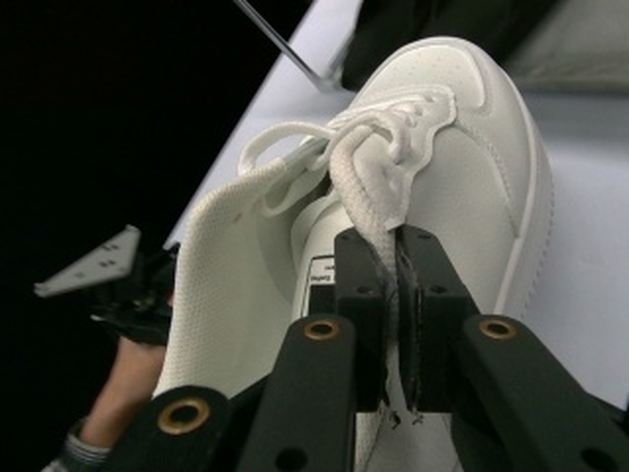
Operator: What's the depth of the spot at [79, 46] in this frame in mm? Roughly is fine. Format: JSON
Robot: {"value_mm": 1068}
Operator: I want to know how far the spot at [36, 356] is from the spot at [256, 331]. Measure in mm. Roughly is fine. Format: JSON
Robot: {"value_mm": 1276}
Operator: how far away is the spot at [36, 356] from the camera in this shot
Measure in mm. Roughly is fine. Format: JSON
Robot: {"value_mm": 1180}
Operator: What is the distance between the camera and the spot at [431, 146] in mm? Roughly is fine. Format: JSON
Robot: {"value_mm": 163}
Operator: If I'm looking through this camera, how far away is the spot at [563, 292] in mm? Roughly is fine. Format: JSON
Robot: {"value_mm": 226}
Operator: distance from camera to the spot at [484, 217] in mm? Roughly is fine. Format: JSON
Robot: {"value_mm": 164}
Operator: Can you tell me which is farther away, the spot at [256, 331] or the spot at [584, 246]? Format: JSON
Robot: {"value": "spot at [584, 246]"}
